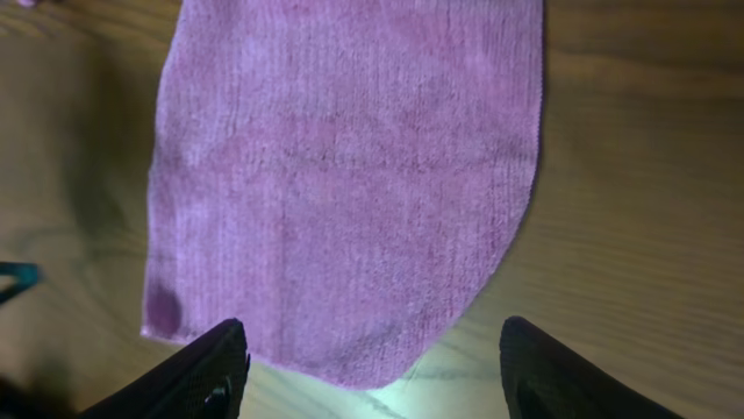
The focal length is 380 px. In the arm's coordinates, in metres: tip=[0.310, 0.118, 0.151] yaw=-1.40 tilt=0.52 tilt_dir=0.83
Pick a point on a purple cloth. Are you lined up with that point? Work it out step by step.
Purple cloth: pixel (342, 172)
Where the gripper would land: (451, 254)
Error right in the image ≈ -0.078 m
Error up in the image ≈ 0.055 m
Image right, in the arm's axes = (cos(yaw), sin(yaw)) = (cos(-1.40), sin(-1.40)) = (0.170, -0.985)
Image up, in the arm's axes = (-sin(yaw), cos(yaw)) = (0.985, 0.170)
Move = error right × image right + error up × image up = -0.078 × (0.170, -0.985) + 0.055 × (0.985, 0.170) = (0.041, 0.086) m
Target = tip + move = (0.310, 0.118) + (0.041, 0.086) = (0.351, 0.204) m
Length of the move = √(0.041² + 0.086²) = 0.095 m
Lined up (within 0.02 m)? 0.095 ≥ 0.02, so no
